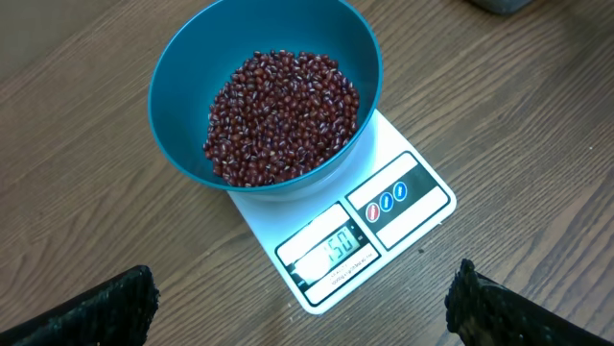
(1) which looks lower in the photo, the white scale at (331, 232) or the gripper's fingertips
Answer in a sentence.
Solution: The gripper's fingertips are lower in the photo.
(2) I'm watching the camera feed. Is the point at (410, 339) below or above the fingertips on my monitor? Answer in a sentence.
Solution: The point at (410, 339) appears below the fingertips in the photo.
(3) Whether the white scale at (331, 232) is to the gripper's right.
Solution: Yes.
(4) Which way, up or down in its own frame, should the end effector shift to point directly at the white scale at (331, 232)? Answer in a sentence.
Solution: In gripper coordinates, the vertical direction toward the white scale at (331, 232) is down.
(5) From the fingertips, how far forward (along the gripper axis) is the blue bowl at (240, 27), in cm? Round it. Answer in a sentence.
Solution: The approach-axis offset between the TCP and the blue bowl at (240, 27) is 22 cm.
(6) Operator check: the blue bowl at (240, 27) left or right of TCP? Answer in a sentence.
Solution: With respect to the fingers, the blue bowl at (240, 27) is located on the left.
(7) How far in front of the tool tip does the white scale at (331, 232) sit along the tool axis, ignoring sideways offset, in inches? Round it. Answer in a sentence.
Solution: Measured along the approach axis, the fingertips are short of the white scale at (331, 232) by 5 in.
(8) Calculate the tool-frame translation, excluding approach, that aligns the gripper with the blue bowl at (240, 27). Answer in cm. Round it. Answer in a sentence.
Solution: The sideways and vertical offset from the gripper's axis to the blue bowl at (240, 27) is 6 cm to the left and 7 cm up.
